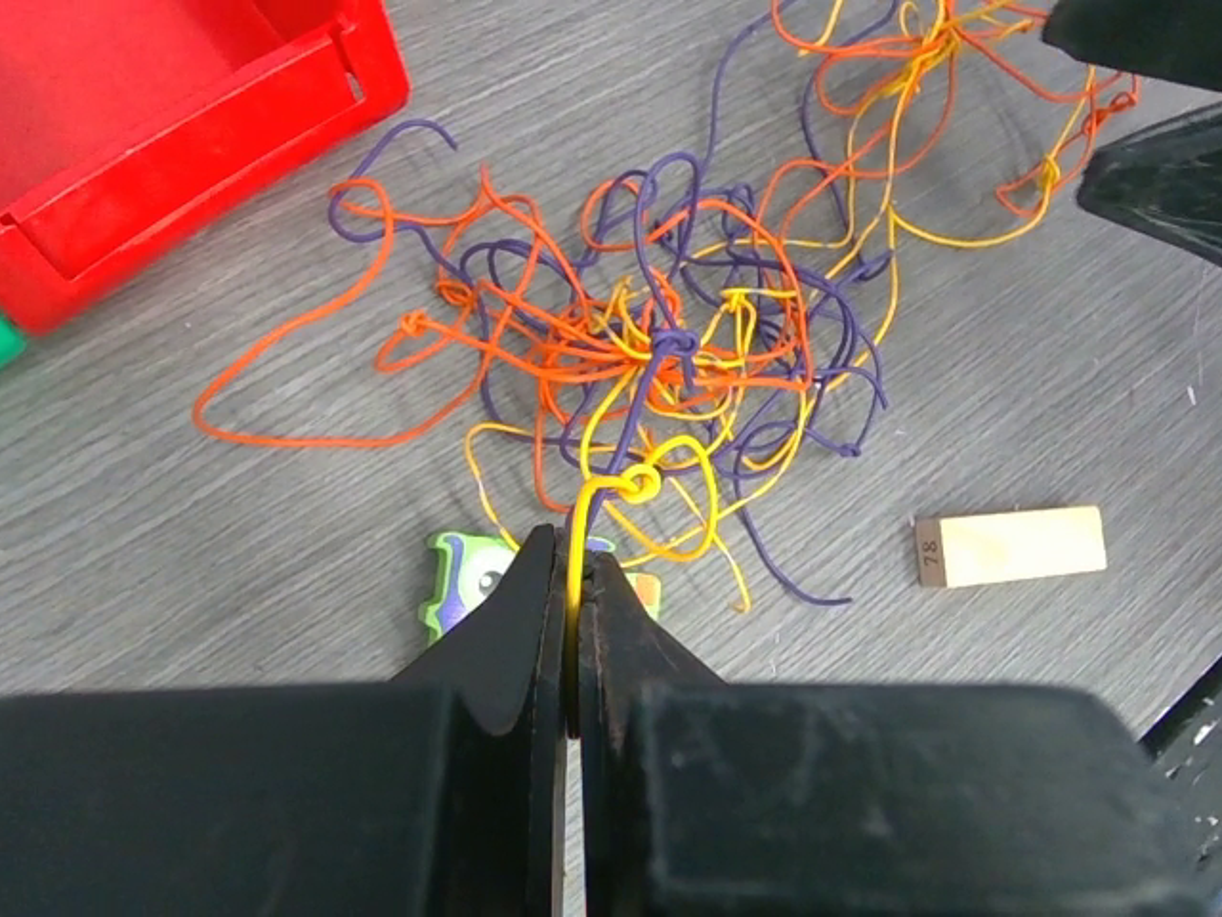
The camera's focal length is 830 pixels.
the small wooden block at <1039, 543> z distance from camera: 30.3 cm.
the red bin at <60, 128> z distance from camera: 23.0 cm.
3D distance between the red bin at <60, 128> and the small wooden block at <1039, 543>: 34.6 cm.
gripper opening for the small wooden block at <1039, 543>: 2.4 cm.
